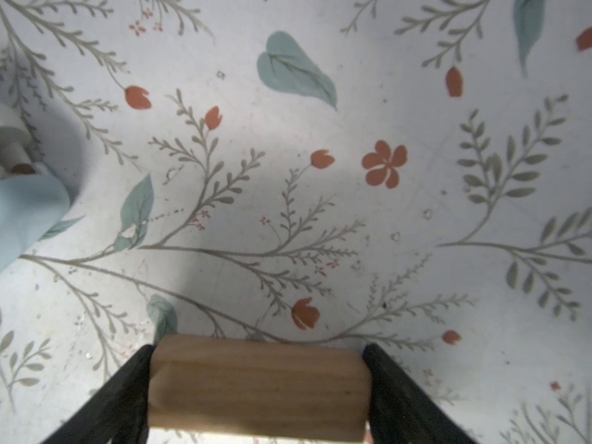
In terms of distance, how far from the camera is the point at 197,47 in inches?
3.26

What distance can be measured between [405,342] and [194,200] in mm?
97

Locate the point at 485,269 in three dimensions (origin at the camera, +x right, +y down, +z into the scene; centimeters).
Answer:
(7.2, 1.7, 10.8)

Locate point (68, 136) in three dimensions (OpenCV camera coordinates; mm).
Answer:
(-82, -29, 78)

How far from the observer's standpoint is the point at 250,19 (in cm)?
8.5

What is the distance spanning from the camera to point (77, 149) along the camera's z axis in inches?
3.12

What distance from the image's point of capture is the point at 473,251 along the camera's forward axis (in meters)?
0.106

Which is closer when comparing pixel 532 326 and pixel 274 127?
pixel 274 127

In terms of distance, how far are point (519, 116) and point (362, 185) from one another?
0.062 metres

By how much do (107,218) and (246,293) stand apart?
58 millimetres

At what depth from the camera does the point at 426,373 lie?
0.356ft

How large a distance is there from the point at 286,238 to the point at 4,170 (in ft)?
0.291

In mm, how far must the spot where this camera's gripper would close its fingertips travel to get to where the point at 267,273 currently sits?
30

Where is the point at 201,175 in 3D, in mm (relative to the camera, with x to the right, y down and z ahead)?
(-35, -16, 87)

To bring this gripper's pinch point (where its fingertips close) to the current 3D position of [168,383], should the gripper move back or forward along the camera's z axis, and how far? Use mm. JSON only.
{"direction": "back", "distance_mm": 19}

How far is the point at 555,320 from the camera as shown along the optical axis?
4.50 inches

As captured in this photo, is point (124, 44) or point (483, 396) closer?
point (124, 44)

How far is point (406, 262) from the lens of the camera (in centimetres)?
10.3

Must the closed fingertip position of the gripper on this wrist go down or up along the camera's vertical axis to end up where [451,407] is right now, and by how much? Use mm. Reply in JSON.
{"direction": "down", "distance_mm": 21}

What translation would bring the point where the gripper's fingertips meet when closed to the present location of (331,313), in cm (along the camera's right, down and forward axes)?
(2.8, -1.5, 0.6)

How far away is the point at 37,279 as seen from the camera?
8.1 centimetres

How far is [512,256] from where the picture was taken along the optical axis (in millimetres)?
109

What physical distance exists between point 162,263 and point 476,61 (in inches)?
5.28

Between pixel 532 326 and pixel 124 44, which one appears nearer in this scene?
pixel 124 44

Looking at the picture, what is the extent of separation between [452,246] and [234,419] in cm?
9.7
